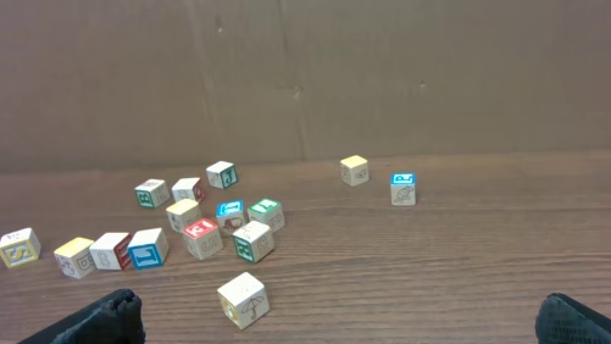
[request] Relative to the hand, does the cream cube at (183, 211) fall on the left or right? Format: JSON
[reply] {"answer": "left"}
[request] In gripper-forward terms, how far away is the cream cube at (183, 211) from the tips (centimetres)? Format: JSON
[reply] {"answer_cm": 34.0}
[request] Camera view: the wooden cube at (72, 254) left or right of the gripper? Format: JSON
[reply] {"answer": "left"}
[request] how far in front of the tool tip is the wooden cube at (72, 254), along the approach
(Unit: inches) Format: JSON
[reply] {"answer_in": 10.6}
